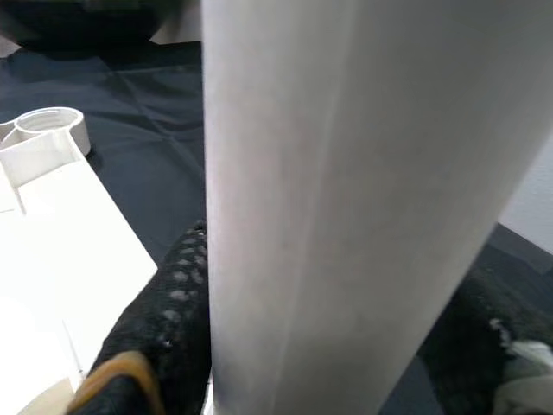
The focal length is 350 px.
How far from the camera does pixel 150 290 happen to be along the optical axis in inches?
2.45

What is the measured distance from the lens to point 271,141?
0.045 meters

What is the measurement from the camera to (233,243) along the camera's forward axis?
52 millimetres

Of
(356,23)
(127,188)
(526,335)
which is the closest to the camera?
(356,23)

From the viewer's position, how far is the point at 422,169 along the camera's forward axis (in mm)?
43

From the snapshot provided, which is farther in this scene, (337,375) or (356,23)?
(337,375)

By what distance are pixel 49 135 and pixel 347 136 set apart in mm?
324

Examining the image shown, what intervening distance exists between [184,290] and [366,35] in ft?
0.165

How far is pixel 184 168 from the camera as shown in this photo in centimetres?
30.6

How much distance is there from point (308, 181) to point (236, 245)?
0.015 meters

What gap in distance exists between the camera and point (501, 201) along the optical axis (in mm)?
49

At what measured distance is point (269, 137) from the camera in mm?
45

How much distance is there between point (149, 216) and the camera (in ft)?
0.829

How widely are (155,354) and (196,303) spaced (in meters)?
0.011

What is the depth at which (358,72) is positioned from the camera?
39mm

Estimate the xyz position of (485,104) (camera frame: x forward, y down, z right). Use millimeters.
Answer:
(39, -11, 23)

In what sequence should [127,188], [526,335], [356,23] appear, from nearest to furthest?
[356,23] < [526,335] < [127,188]

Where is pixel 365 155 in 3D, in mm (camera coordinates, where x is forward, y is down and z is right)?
(43, -6, 10)

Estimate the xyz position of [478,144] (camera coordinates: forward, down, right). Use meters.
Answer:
(0.042, -0.007, 0.024)

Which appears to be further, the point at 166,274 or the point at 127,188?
the point at 127,188

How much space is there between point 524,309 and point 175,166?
11.22 inches

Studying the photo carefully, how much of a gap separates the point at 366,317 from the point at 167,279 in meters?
0.036
